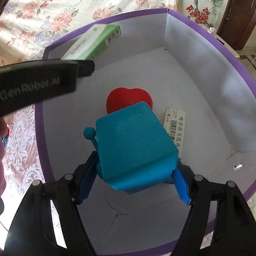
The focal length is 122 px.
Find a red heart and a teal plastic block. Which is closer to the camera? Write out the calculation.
Red heart: pixel (126, 97), depth: about 16.8 cm
Teal plastic block: pixel (134, 143), depth: about 8.3 cm
Depths: 8.3 < 16.8
Answer: teal plastic block
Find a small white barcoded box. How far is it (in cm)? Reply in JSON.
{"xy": [175, 126], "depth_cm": 16.8}
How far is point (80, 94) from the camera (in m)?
0.227
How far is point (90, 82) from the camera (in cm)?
23.5
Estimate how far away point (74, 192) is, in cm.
6.2
